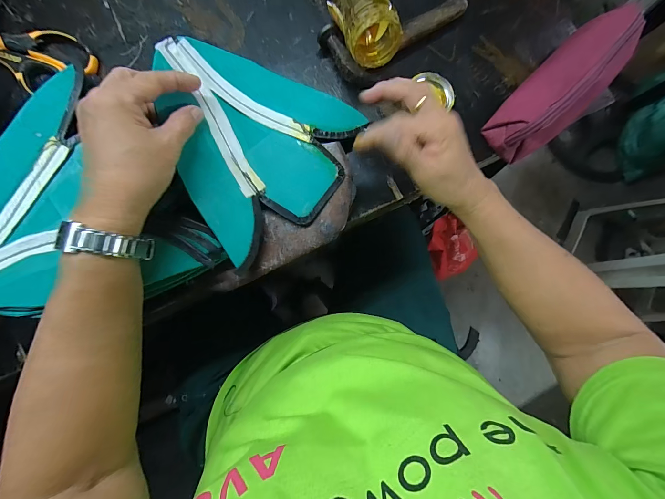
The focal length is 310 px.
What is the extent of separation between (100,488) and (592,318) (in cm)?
42.9

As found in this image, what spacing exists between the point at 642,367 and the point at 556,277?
0.290ft

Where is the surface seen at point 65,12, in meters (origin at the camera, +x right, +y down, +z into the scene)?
(-0.301, -0.268, 0.347)

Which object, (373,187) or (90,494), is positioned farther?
(373,187)

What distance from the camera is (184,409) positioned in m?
0.435

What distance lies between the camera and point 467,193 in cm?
28.7

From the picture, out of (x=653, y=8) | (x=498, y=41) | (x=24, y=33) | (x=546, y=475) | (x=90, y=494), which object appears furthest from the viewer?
(x=653, y=8)

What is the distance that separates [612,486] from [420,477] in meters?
0.096

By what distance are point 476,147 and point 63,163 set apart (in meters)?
0.443

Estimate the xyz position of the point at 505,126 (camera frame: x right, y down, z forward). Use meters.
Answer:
(0.203, -0.144, 0.360)

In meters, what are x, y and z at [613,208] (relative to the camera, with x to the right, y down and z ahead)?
(1.057, -0.153, 1.154)

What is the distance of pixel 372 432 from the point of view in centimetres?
22.1

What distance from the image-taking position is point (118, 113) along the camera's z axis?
0.214 meters

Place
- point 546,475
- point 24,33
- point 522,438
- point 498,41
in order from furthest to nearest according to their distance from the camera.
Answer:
point 498,41
point 24,33
point 522,438
point 546,475

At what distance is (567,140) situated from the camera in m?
1.252

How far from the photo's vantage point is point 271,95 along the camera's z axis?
0.328m

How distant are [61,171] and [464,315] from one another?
113.3 cm

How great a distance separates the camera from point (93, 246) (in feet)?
0.708

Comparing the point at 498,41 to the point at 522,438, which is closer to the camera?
the point at 522,438

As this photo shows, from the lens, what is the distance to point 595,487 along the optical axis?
0.530ft

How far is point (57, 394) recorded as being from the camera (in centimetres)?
21.3

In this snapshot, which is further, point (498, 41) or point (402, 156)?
point (498, 41)
